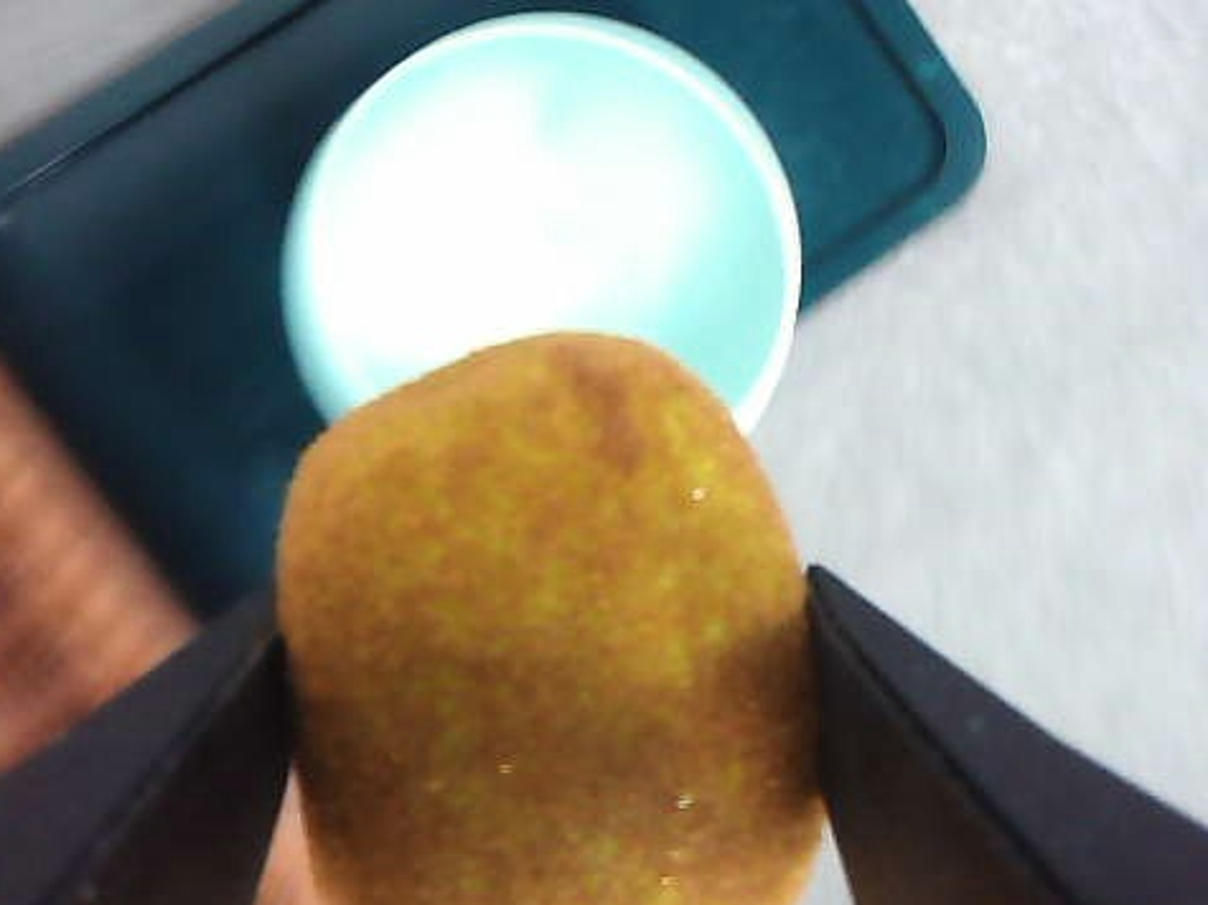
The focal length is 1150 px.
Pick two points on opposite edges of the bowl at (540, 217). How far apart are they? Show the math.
Actual size ~ 12.1 cm
Opposite edges: (292, 213), (798, 225)
Size in pixels = sqrt((798 - 292)**2 + (225 - 213)**2) = 506 px
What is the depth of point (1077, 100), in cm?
34.5
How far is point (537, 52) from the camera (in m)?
0.279
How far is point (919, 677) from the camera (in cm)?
9.6
